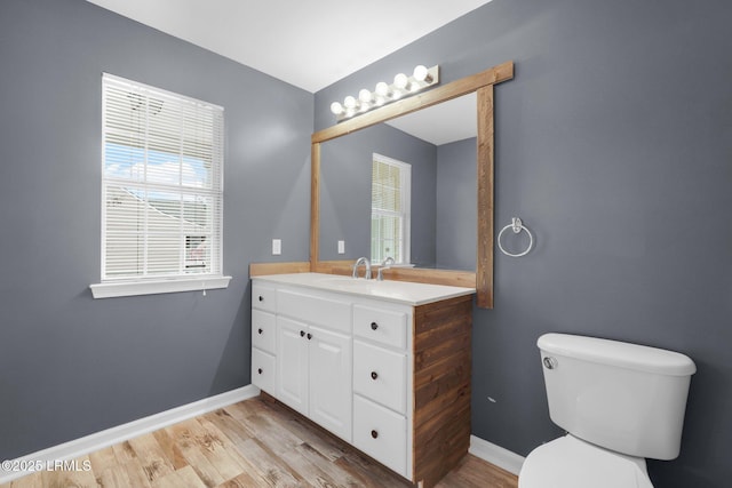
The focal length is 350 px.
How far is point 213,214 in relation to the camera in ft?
7.57

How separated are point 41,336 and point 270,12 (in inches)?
79.4

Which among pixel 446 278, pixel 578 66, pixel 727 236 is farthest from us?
pixel 446 278

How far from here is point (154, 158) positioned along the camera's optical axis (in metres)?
2.06

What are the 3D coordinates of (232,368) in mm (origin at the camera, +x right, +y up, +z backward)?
(-911, -853, -2400)

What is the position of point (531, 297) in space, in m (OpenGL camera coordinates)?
(0.77, -0.25, -1.63)

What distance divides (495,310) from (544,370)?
37cm

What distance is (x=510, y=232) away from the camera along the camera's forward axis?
1.70 metres

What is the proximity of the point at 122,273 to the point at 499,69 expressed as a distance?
7.42ft

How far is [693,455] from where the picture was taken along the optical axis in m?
1.27

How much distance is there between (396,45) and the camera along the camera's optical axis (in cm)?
216

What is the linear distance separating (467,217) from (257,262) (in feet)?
4.86

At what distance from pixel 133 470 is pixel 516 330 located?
6.41ft

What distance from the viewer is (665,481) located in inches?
52.0

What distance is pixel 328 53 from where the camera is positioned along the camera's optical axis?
2268 millimetres

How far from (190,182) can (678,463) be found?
2.71 metres

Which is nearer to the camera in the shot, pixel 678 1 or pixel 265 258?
pixel 678 1

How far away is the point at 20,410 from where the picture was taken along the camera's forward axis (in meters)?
1.65

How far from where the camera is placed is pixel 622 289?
140cm

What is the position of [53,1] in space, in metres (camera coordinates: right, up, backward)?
(-1.53, 1.19, -1.72)

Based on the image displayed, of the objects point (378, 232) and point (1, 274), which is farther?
point (378, 232)

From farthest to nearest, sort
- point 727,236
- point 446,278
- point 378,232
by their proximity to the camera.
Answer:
point 378,232 > point 446,278 > point 727,236
